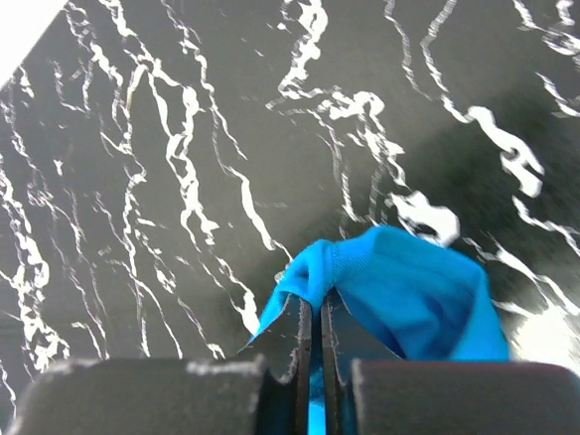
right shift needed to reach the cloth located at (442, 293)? Yes
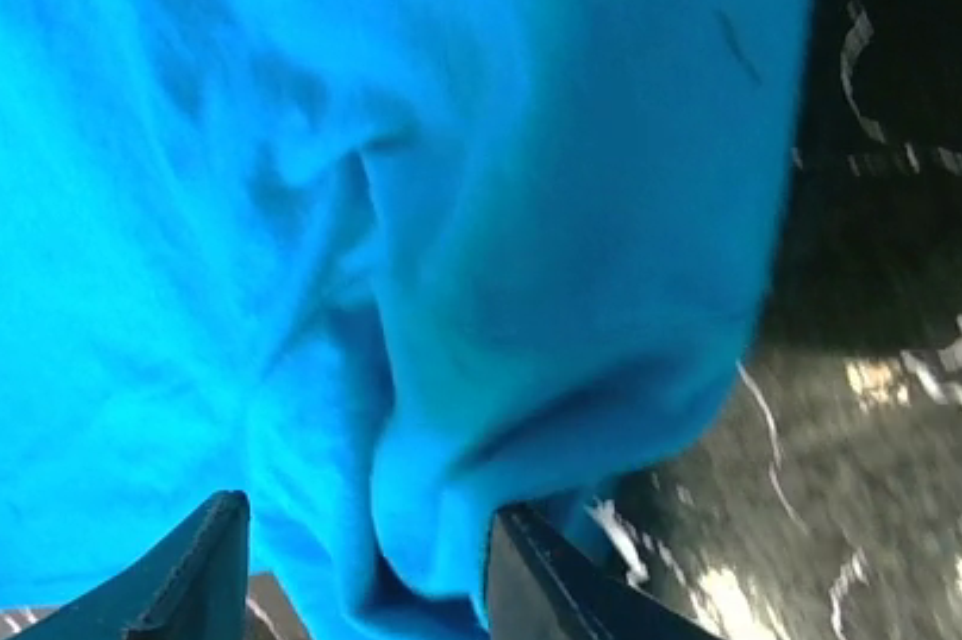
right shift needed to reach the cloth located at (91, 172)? No
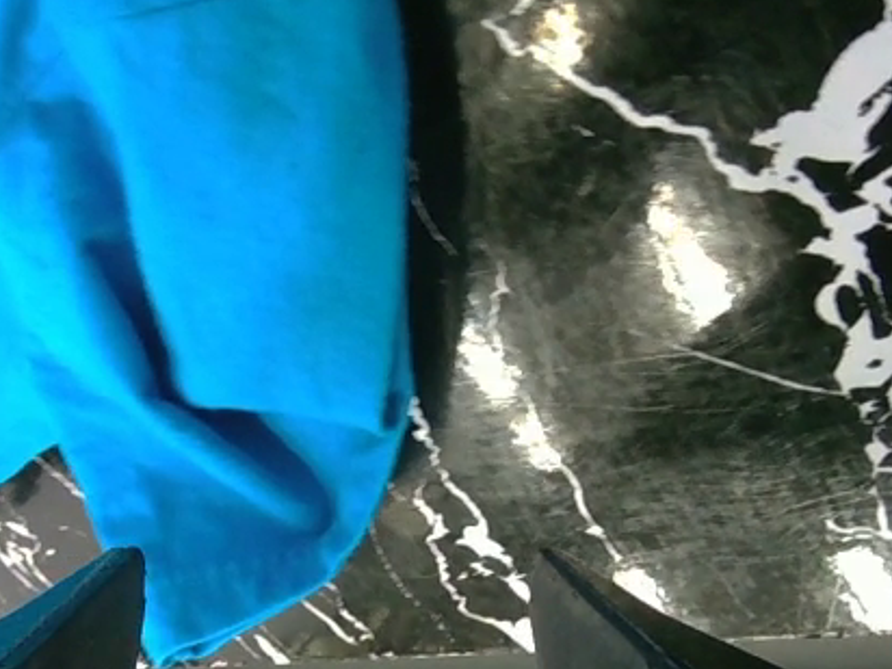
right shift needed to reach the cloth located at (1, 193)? No
